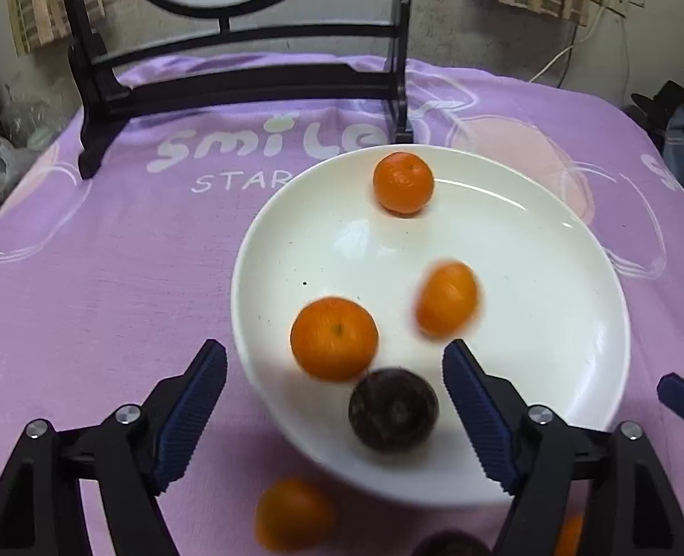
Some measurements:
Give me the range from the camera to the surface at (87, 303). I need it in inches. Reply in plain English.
The camera is separated from the surface at (87, 303) by 8.1 in.

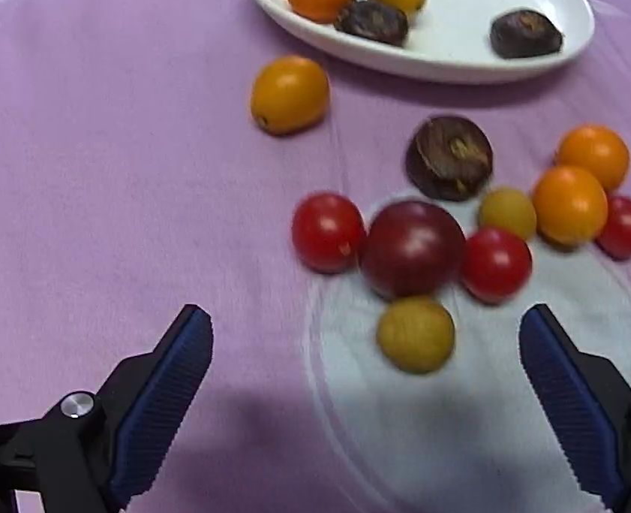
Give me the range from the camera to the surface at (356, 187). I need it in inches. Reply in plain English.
The camera is separated from the surface at (356, 187) by 8.3 in.

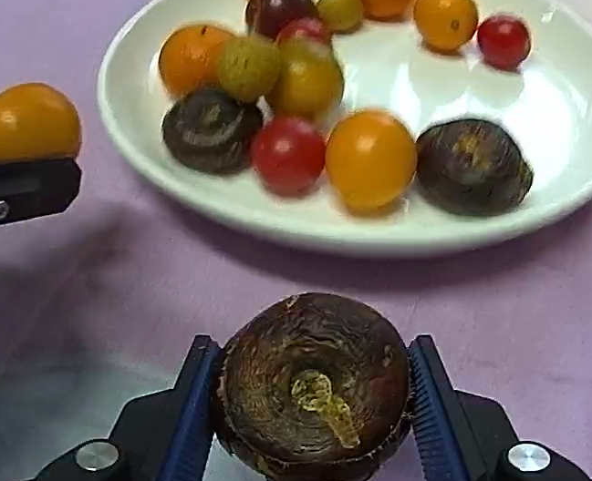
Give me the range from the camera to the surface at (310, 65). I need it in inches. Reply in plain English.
The camera is separated from the surface at (310, 65) by 9.1 in.

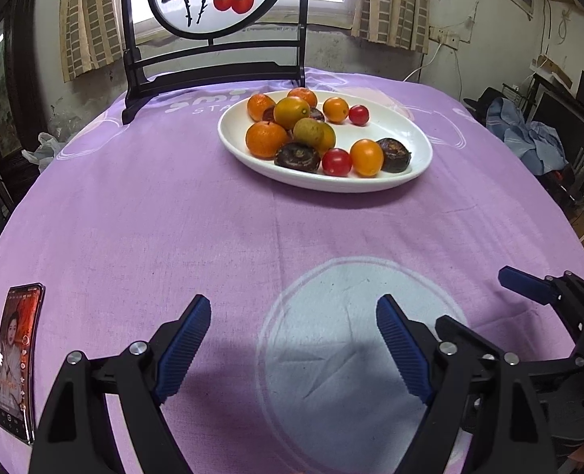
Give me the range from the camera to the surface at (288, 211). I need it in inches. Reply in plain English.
The camera is separated from the surface at (288, 211) by 8.3 in.

